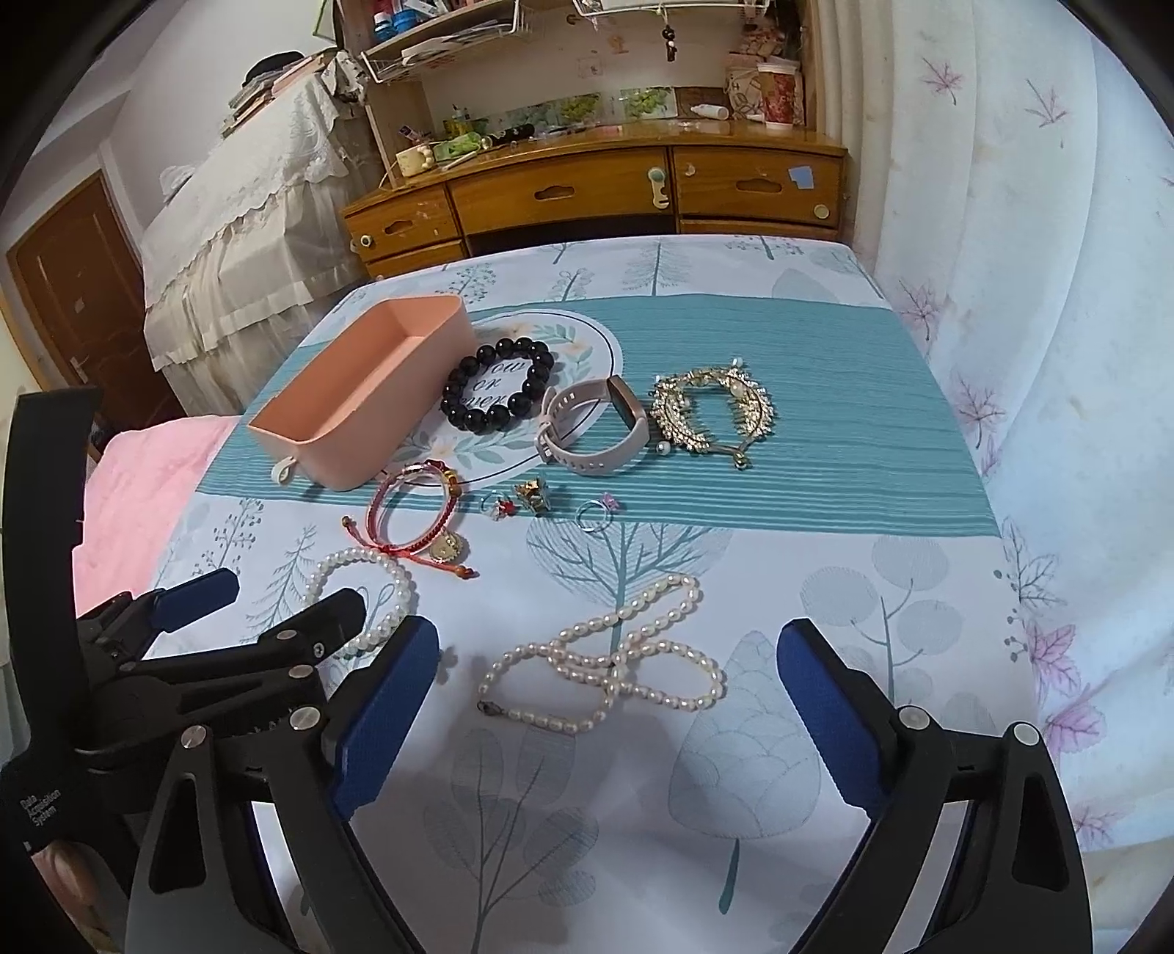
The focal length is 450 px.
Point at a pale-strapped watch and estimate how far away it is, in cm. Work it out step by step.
Position in the image: (601, 389)
Endpoints: (535, 438), (647, 418)
Size in pixels = √((647 − 535)² + (438 − 418)²) = 114 px
Real size ≈ 6.3 cm
Distance from the camera = focal length × real size / size in pixels = 450 × 6.3 / 114 = 24.9 cm
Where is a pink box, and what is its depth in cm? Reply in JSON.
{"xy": [348, 428], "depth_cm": 24.7}
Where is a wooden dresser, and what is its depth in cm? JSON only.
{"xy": [654, 177], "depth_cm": 71.1}
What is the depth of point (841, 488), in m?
0.216
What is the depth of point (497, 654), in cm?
19.3
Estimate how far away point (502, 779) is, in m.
0.158
